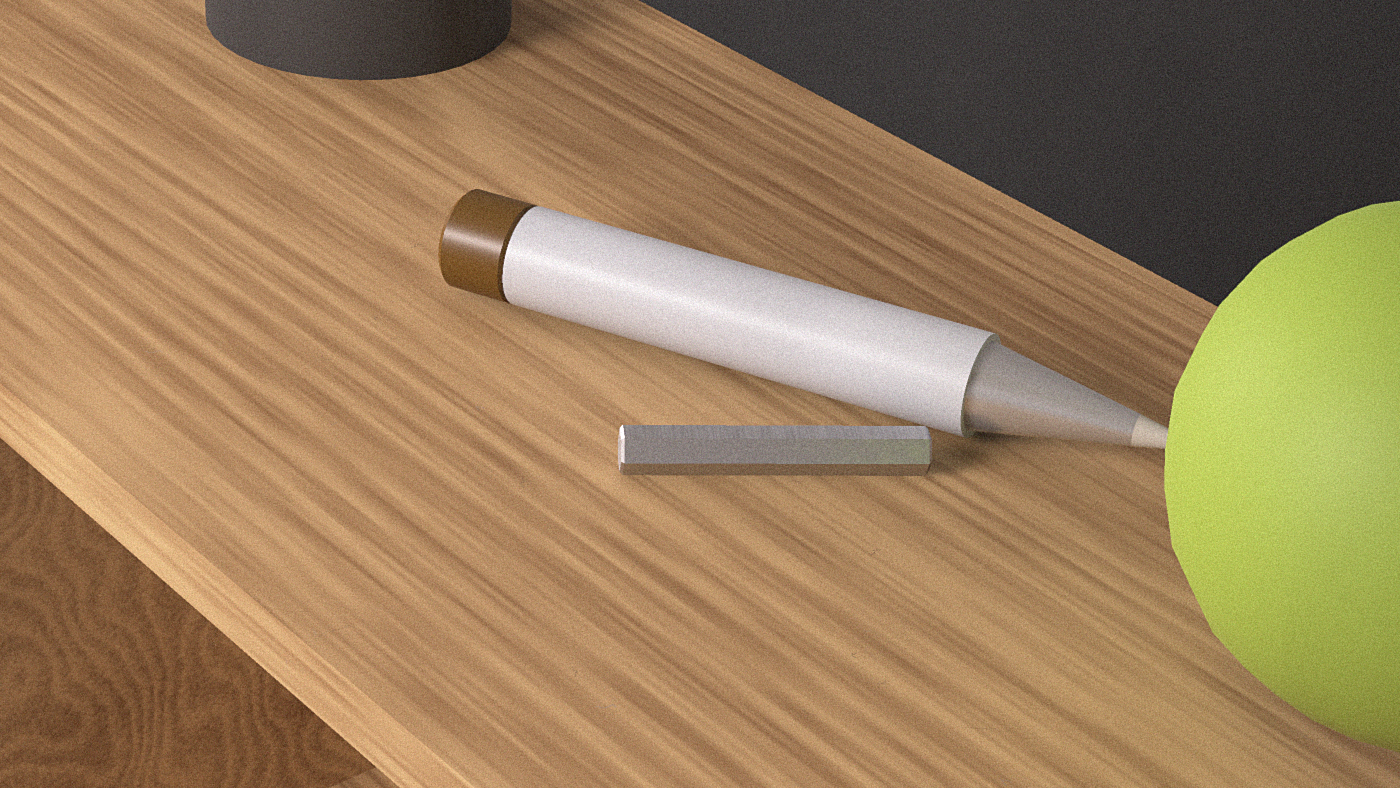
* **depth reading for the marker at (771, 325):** 45.1 cm
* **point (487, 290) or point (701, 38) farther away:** point (701, 38)
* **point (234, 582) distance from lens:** 40.5 cm
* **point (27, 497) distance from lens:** 64.7 cm
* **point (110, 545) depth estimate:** 66.9 cm
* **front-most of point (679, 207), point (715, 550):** point (715, 550)
